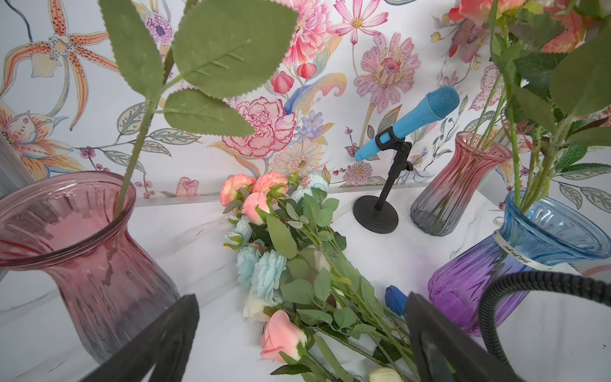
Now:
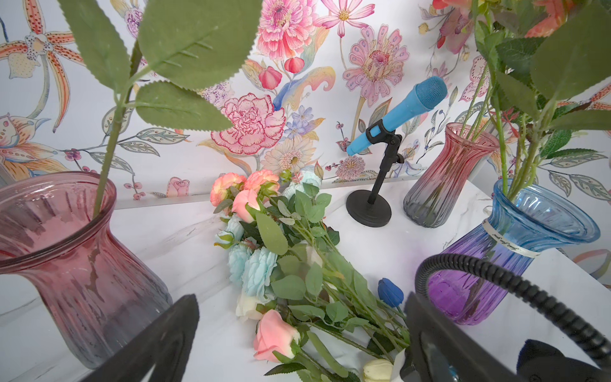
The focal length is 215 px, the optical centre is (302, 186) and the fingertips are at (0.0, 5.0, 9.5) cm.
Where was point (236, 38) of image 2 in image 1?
[268, 50]
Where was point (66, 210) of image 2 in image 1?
[86, 207]
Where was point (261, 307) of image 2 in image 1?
[268, 309]
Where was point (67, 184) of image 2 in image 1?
[88, 183]
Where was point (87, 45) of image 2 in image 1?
[123, 53]
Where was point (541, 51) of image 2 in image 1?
[561, 67]
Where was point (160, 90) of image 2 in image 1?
[188, 97]
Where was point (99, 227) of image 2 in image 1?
[119, 227]
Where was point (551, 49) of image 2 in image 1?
[572, 65]
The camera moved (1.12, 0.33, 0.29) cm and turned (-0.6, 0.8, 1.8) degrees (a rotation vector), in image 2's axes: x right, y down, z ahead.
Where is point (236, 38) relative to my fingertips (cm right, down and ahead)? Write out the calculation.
Match in image 1: (268, 50)
Lens distortion: small
Without the rotation = (268, 50) rotated by (0.6, -0.8, -1.8) degrees = (260, 48)
Disparity in x = 260 - 236 = 24 px
Pixels from centre = 260 - 302 = -42 px
Depth = (focal length * move right - pixels from centre * move ahead) / disparity = (215 * 1.12 - (-42) * 0.29) / 24 = (240.8 - (-12.18)) / 24 = 252.98 / 24 = 10.5 cm
Right of the camera: about -3.2 cm
Down from the camera: about -6.8 cm
From the fingertips = (right, down, depth) - fingertips = (-3.2, -6.8, 10.5) - (0.0, 5.0, 9.5) = (-3.2, -11.8, 1.0) cm
If I closed now, would that point be between the fingertips? no
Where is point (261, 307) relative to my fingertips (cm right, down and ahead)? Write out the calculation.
Match in image 1: (268, 309)
Lens distortion: small
Without the rotation = (268, 309) rotated by (0.6, -0.8, -1.8) degrees = (269, 307)
Disparity in x = 269 - 261 = 8 px, too small to triangulate
Depth by eye: about 30.0 cm
Right of the camera: about -5.8 cm
Down from the camera: about 15.8 cm
From the fingertips = (right, down, depth) - fingertips = (-5.8, 15.8, 30.0) - (0.0, 5.0, 9.5) = (-5.8, 10.8, 20.5) cm
If I closed now, would that point be between the fingertips? no
